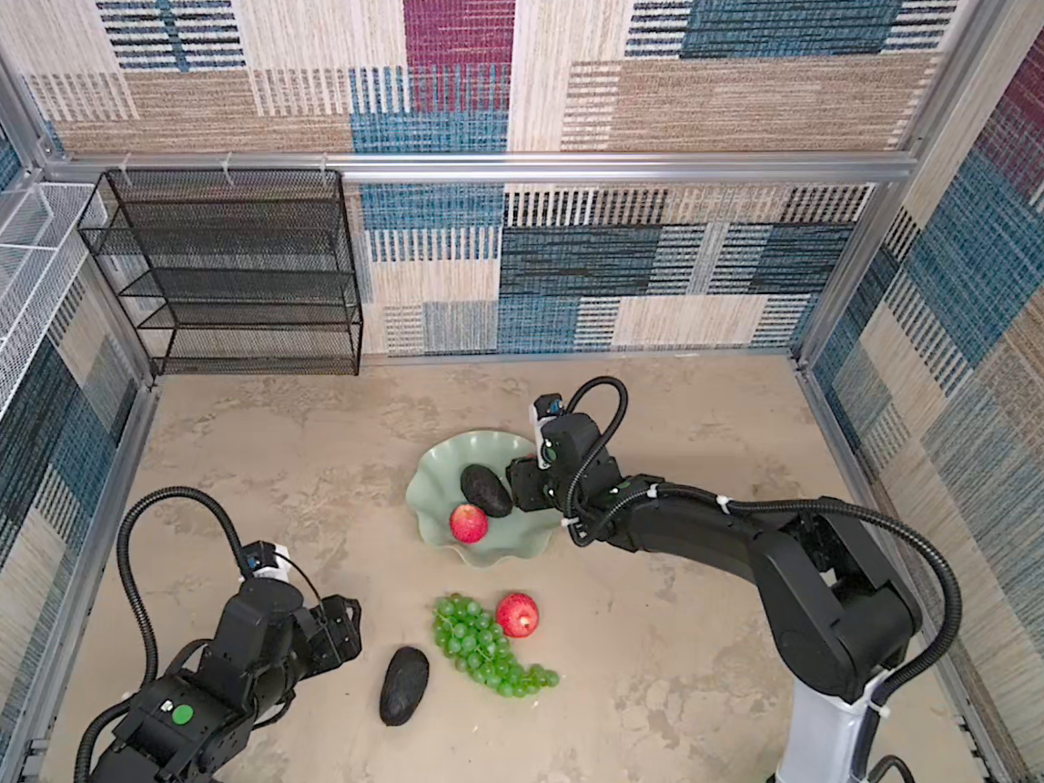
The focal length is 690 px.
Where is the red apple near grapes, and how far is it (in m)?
(518, 615), 0.878 m
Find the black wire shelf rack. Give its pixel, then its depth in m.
(217, 272), 1.122 m
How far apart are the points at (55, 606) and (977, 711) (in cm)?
125.4
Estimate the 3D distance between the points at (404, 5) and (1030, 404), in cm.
85.6
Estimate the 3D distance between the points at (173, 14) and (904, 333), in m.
1.068
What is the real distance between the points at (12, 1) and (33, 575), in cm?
71.0
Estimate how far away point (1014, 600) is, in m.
0.822
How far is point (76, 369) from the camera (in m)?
1.056
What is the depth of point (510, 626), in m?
0.872
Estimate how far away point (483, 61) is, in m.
0.870
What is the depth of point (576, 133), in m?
0.955
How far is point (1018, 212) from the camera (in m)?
0.796
